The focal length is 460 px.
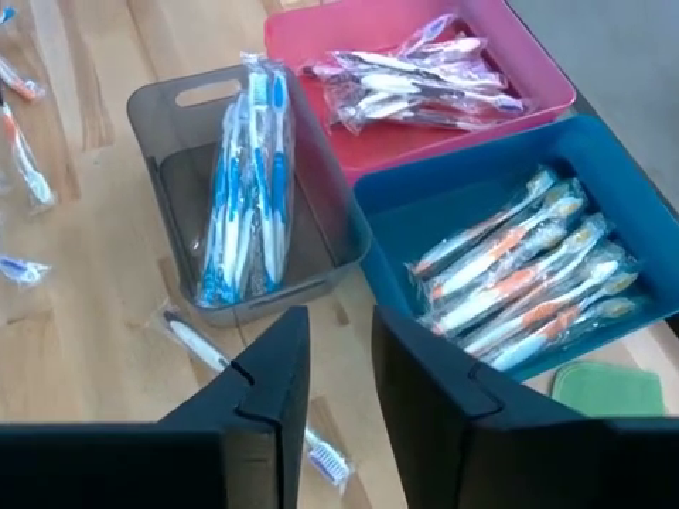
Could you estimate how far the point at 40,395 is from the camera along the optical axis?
1.058ft

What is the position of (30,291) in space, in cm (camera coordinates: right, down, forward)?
(-24.7, 3.0, 35.0)

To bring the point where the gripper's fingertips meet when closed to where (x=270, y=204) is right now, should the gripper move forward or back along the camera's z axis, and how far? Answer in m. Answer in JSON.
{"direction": "forward", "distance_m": 0.255}

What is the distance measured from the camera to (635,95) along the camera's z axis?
1830 millimetres

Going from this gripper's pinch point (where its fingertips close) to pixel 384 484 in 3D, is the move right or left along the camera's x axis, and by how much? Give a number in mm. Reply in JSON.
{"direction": "right", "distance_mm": 29}

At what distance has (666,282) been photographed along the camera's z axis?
1.350 feet

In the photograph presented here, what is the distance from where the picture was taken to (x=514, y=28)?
478 millimetres

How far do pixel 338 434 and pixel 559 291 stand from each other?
8.51 inches

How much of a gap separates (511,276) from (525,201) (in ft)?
0.313

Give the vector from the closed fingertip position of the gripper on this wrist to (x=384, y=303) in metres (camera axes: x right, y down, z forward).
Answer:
(0.032, 0.021, 0.265)

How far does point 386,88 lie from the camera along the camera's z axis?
0.439 meters

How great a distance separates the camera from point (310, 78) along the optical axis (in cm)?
47.8

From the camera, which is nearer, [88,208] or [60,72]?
[88,208]

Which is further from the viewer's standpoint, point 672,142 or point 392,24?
point 672,142

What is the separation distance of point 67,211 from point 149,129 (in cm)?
10.3

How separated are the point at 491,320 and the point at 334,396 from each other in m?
0.140

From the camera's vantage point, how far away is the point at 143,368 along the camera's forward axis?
343 millimetres

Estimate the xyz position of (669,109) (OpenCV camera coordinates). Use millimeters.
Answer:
(1253, -552, 1824)

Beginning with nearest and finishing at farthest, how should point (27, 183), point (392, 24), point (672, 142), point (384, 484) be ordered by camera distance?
point (384, 484) < point (27, 183) < point (392, 24) < point (672, 142)

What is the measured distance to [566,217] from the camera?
42.9 cm

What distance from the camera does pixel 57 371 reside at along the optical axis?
33.1 cm

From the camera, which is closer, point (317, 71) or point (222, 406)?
point (222, 406)

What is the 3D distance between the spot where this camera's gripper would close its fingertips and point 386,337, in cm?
2.0

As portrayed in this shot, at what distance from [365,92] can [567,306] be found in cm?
26.0

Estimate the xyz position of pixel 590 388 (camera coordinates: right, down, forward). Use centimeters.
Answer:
(20.8, 11.1, 39.7)

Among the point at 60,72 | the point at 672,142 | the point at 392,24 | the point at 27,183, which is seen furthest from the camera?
the point at 672,142

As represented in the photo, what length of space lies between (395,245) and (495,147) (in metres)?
0.123
